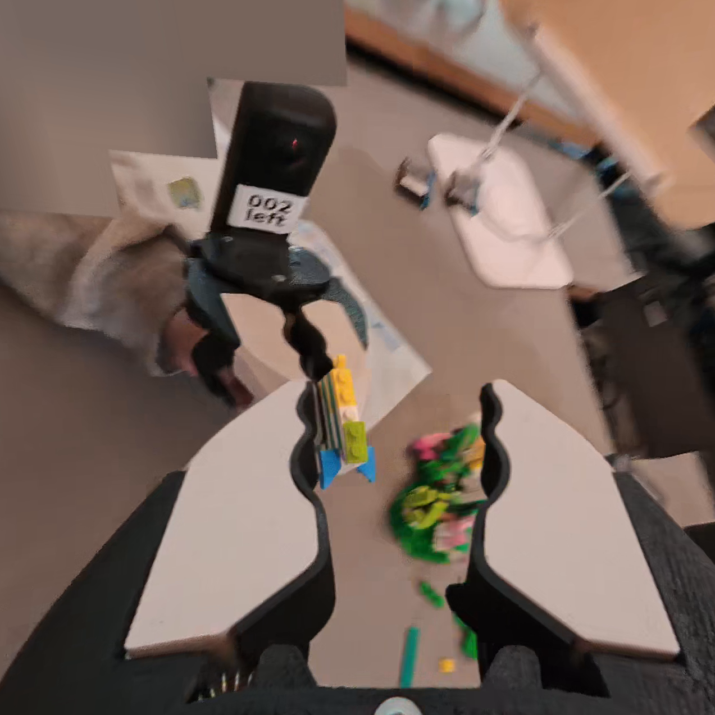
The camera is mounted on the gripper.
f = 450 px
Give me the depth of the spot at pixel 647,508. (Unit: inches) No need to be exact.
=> It's 3 inches away.
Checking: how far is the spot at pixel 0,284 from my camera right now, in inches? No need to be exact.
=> 13 inches or so.
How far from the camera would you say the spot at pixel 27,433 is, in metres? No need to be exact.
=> Approximately 0.29 metres.
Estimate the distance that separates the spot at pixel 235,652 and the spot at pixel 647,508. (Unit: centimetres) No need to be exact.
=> They're about 7 centimetres apart.
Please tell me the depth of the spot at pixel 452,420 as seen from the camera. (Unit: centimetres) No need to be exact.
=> About 42 centimetres from the camera.
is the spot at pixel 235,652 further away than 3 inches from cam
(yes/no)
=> No
